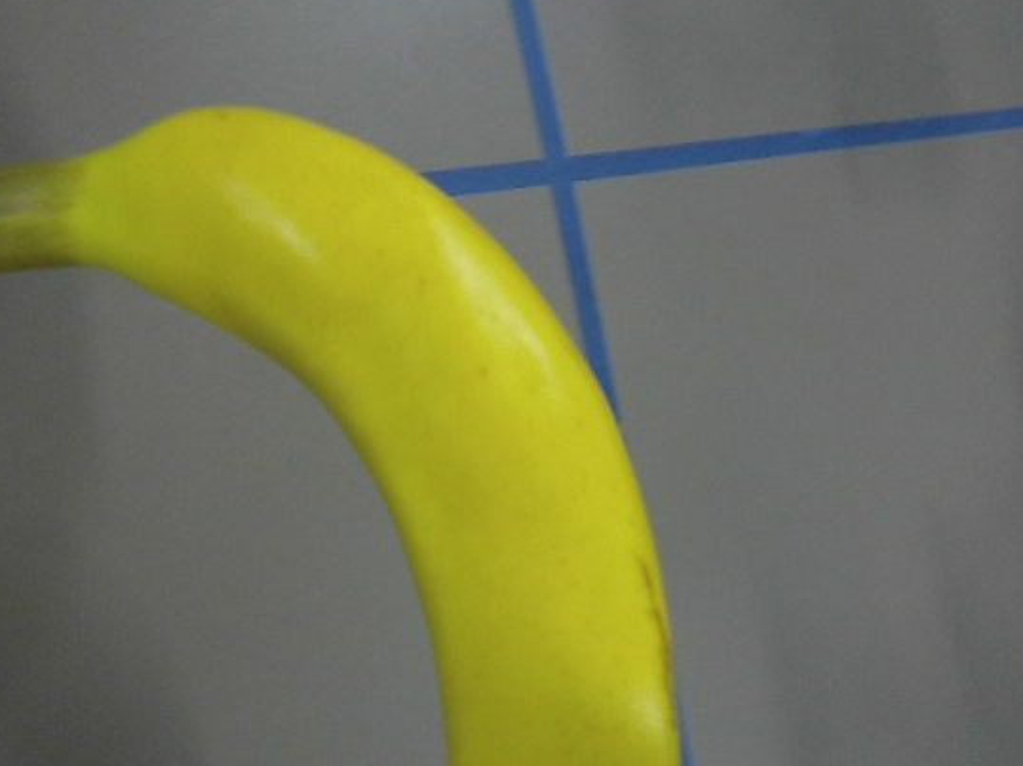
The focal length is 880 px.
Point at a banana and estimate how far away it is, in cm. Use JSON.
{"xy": [255, 217], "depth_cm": 13.6}
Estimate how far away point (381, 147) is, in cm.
31.2
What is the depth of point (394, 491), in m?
0.136
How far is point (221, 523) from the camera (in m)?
0.288
